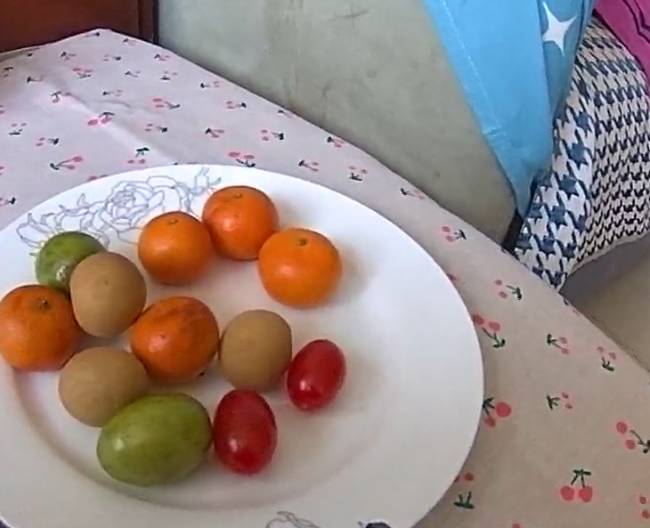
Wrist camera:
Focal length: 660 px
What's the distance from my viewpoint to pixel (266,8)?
0.434 metres
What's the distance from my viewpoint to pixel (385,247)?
0.292 metres
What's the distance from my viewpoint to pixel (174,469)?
0.186 metres
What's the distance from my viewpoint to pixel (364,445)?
0.221 metres
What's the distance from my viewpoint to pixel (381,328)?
0.264 metres
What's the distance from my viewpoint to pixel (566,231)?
0.437 metres
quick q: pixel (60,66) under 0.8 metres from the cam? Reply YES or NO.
YES
